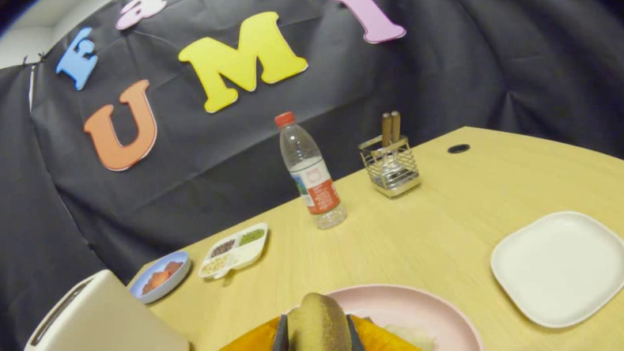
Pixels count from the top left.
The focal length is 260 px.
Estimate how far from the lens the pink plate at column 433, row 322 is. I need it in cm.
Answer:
14.9 centimeters
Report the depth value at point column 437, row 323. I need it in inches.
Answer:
5.7 inches
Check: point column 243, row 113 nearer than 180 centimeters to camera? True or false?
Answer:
true
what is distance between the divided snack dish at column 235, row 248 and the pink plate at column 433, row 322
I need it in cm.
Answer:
43.3 centimeters
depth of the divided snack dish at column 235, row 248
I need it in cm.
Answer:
49.5 centimeters
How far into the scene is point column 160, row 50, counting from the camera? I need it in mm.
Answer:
682 millimeters
